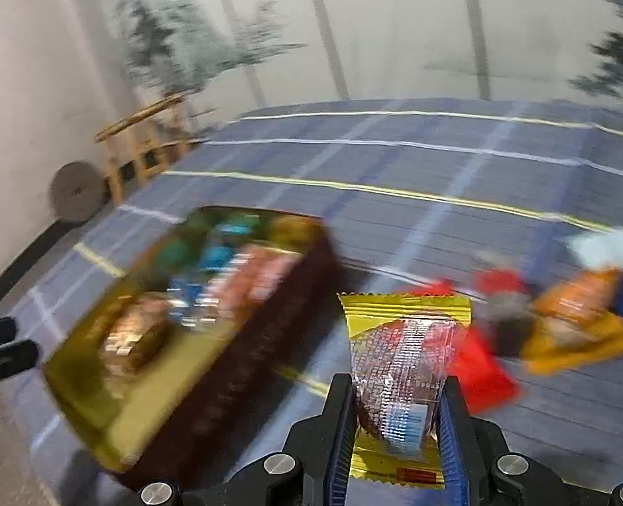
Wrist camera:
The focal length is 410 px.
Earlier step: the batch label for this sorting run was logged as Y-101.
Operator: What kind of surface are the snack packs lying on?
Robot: They are lying on a blue cloth with white and yellow stripes.
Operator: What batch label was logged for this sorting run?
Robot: The batch label logged for this sorting run was Y-101.
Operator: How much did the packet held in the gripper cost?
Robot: I can't tell its price from the photo.
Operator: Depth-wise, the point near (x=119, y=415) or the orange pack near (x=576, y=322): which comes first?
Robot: In this photo, of the point near (x=119, y=415) and the orange pack near (x=576, y=322), the one closer to the camera is the orange pack.
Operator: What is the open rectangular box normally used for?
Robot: Holding or storing small items
